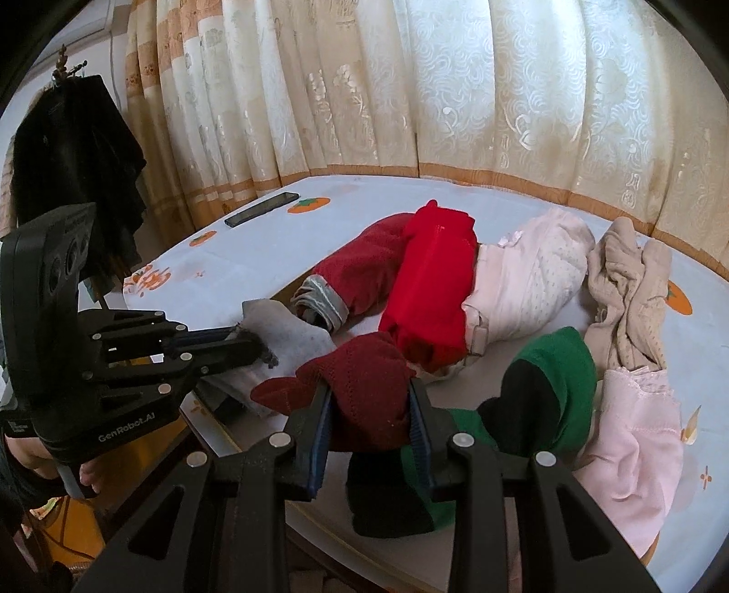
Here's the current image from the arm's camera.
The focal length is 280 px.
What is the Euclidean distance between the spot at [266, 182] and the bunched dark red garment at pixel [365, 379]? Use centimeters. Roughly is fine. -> 84 centimeters
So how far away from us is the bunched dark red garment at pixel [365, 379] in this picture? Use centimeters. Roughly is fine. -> 10 centimeters
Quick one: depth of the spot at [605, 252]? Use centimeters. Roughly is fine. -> 15 centimeters
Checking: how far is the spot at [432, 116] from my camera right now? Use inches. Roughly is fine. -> 17 inches
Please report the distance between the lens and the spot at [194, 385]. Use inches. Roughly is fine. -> 5 inches
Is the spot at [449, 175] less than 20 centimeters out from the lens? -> No
